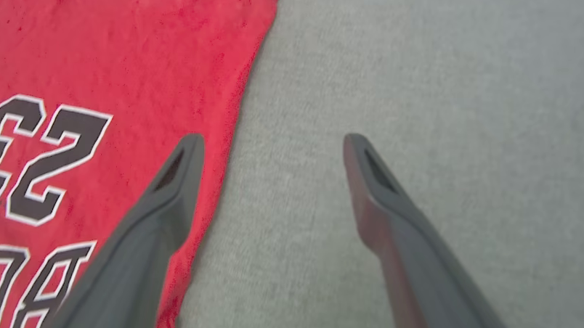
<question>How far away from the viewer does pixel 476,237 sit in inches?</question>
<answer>Roughly 8.6in</answer>
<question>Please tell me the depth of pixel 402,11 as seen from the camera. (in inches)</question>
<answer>Roughly 11.2in</answer>
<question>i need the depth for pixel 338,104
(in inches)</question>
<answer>Roughly 9.7in</answer>
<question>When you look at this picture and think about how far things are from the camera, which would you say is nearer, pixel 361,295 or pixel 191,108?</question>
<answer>Pixel 361,295</answer>
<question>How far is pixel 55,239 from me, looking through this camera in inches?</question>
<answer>Roughly 8.4in</answer>
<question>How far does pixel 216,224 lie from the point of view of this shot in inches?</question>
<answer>Roughly 8.5in</answer>
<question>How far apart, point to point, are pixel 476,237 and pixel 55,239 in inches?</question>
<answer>Roughly 9.9in</answer>
